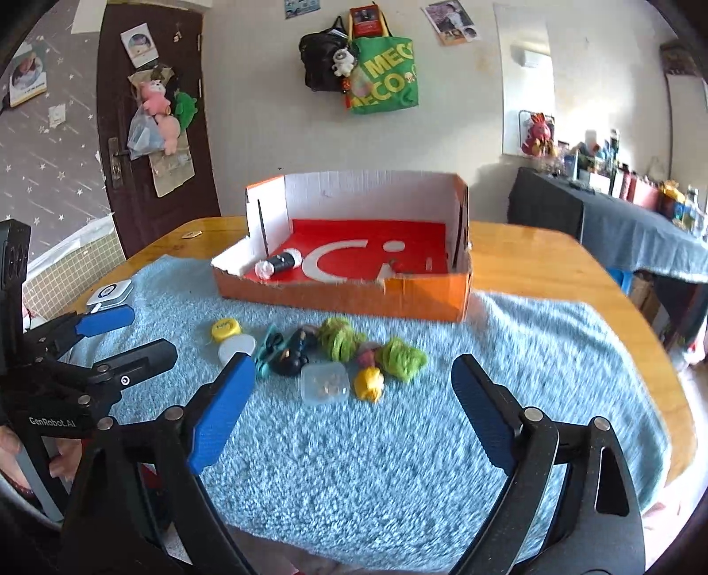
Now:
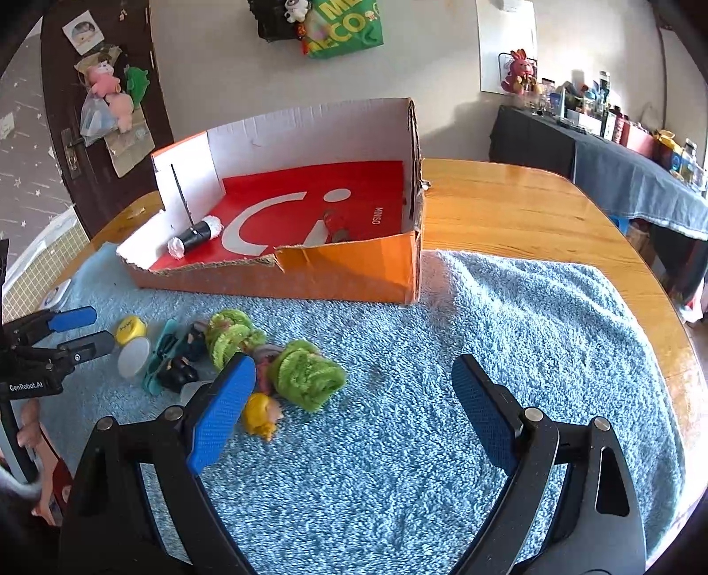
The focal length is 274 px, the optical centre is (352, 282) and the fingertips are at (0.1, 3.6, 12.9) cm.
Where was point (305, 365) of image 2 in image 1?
[406, 350]
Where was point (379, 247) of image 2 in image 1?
[448, 282]
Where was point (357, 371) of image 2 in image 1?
[429, 361]
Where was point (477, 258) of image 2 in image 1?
[502, 296]
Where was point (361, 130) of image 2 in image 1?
[415, 196]
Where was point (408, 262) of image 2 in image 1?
[463, 293]
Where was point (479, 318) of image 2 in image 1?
[503, 333]
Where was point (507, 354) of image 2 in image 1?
[523, 355]
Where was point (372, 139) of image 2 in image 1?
[423, 204]
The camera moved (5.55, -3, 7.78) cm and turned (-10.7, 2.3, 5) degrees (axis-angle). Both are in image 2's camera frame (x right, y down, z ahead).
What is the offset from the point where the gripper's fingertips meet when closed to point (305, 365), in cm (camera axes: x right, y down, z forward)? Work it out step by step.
Same point in image 1: (406, 350)
Lens distortion: small
Without the rotation = (406, 350) rotated by (10.7, -2.3, -5) degrees = (397, 293)
Disparity in x = 397 - 305 = 92 px
Pixels from centre = 397 - 352 = 45 px
Depth = (focal length × move right - pixels from centre × move ahead) / disparity = (274 × 5.55 - 45 × 7.78) / 92 = (1520.7 - 350.1) / 92 = 1170.6 / 92 = 12.7 cm
Right of the camera ≈ -2.3 cm
Down from the camera ≈ 4.0 cm
Offset = (right, down, depth) - fingertips = (-2.3, 4.0, 12.7) - (0.1, 3.6, 12.9) = (-2.4, 0.4, -0.2) cm
Between the fingers? maybe
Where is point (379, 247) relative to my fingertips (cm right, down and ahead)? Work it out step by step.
Same point in image 1: (448, 282)
Lens distortion: too large to triangulate
Estimated depth ≈ 14.0 cm
Right of the camera = (x - centre x) × depth / focal length = (379 - 352) × 14.0 / 274 = 1.4 cm
Down from the camera = (y - centre y) × depth / focal length = (247 - 282) × 14.0 / 274 = -1.8 cm
Offset = (right, down, depth) - fingertips = (1.4, -1.8, 14.0) - (0.1, 3.6, 12.9) = (1.3, -5.4, 1.1) cm
Between the fingers? no
